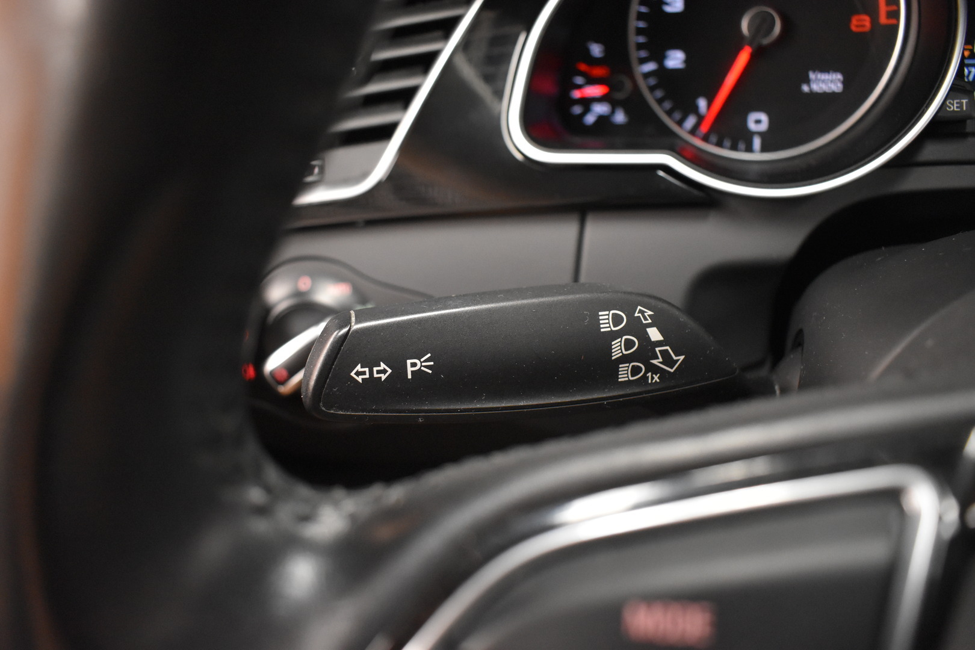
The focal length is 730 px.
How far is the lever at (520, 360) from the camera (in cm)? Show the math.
Endpoints: (302, 398), (730, 357)
True size ≈ 11.5 cm
Size in the image = √((730 − 302)² + (398 − 357)²) = 430 px
Distance = focal length × true size ÷ size in the image = 730 × 11.5 ÷ 430 = 19.5 cm
